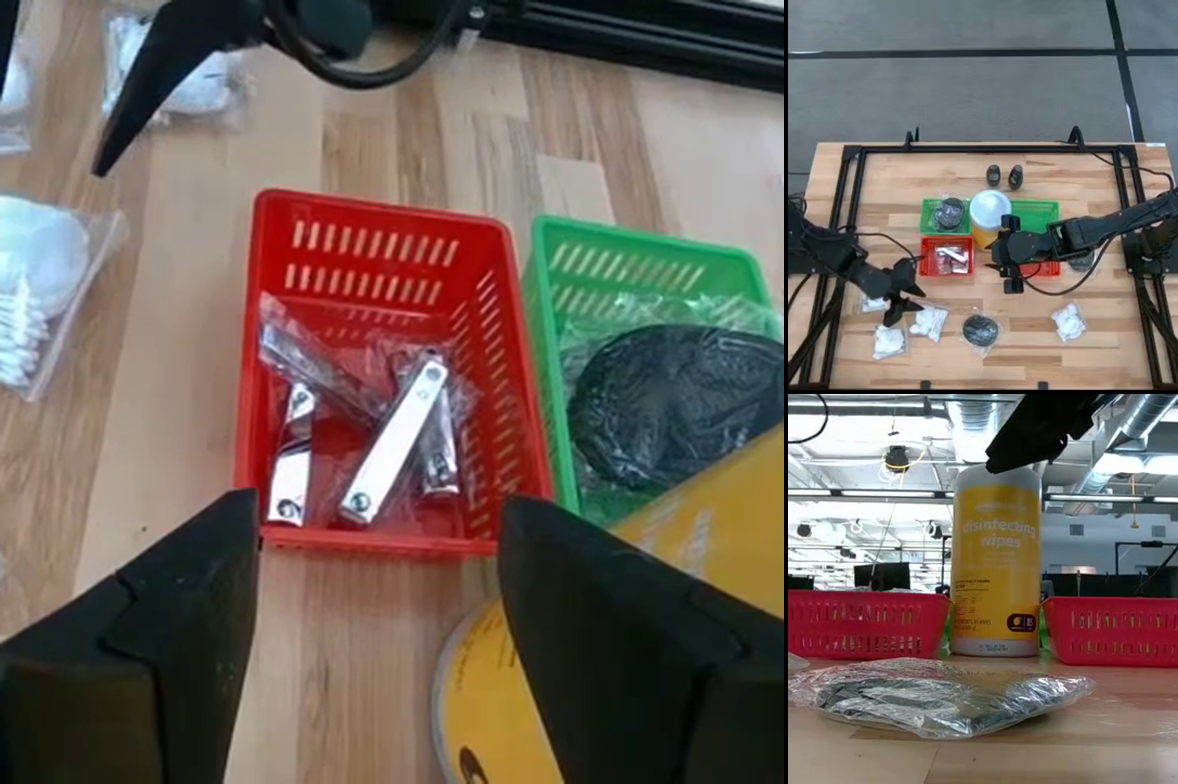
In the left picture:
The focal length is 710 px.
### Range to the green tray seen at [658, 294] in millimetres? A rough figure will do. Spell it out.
Three hundred sixty-one millimetres

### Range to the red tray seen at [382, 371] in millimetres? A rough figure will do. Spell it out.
Three hundred thirty-one millimetres

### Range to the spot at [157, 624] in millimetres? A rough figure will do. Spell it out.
Sixty-two millimetres

